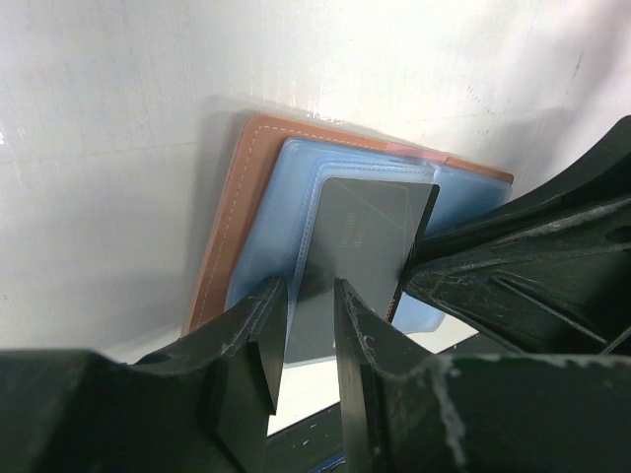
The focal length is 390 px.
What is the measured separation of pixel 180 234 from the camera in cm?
12.9

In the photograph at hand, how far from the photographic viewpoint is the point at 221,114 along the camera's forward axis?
0.12m

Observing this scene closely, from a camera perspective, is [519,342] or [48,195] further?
[519,342]

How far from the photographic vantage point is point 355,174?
137 millimetres

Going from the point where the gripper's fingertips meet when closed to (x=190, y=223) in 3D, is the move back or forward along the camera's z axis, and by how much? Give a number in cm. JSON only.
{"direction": "back", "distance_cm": 2.1}

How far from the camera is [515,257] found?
15.1 cm

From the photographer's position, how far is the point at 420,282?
0.543 feet

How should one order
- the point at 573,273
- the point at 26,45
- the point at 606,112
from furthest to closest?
the point at 606,112, the point at 573,273, the point at 26,45

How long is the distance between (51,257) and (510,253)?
0.16 meters

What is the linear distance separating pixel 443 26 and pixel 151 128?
4.26 inches

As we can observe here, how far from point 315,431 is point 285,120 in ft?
0.64

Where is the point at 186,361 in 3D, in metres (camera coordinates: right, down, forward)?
(-0.022, 0.023, 0.070)

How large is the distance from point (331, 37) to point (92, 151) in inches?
3.05

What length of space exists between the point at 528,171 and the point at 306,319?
5.97 inches

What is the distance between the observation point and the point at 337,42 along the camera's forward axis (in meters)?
0.12

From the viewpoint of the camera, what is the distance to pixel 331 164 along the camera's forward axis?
0.430 ft

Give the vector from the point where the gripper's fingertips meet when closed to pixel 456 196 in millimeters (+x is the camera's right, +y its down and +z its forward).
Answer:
(71, -34, 27)

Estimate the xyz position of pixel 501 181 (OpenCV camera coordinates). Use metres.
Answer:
(0.096, -0.027, 0.194)

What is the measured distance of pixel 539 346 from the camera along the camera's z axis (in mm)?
163

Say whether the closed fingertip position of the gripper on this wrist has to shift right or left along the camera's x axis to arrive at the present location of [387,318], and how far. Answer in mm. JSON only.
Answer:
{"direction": "right", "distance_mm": 42}

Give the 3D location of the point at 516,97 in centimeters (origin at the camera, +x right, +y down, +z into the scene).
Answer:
(9.5, -6.4, 18.0)

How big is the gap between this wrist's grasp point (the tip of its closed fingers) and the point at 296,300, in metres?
0.01

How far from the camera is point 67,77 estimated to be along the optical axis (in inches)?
3.71

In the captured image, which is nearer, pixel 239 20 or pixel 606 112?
pixel 239 20

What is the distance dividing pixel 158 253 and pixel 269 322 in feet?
0.15

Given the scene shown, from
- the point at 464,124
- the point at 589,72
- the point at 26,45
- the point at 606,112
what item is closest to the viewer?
the point at 26,45

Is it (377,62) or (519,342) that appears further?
(519,342)
